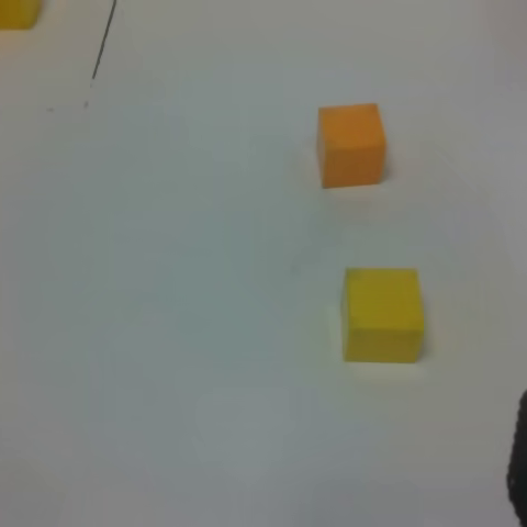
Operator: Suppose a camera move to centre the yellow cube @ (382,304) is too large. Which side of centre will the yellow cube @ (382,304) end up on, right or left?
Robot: left
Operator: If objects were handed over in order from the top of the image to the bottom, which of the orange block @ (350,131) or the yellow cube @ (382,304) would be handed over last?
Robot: the yellow cube
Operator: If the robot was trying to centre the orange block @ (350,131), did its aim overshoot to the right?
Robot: no
